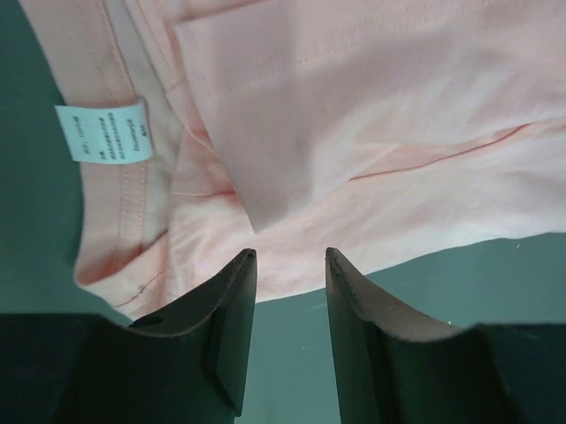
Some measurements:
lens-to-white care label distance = 5.6 inches.
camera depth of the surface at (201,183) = 6.6 inches.
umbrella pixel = No umbrella in this image.
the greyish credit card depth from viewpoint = Not in this picture.
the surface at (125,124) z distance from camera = 5.6 inches.
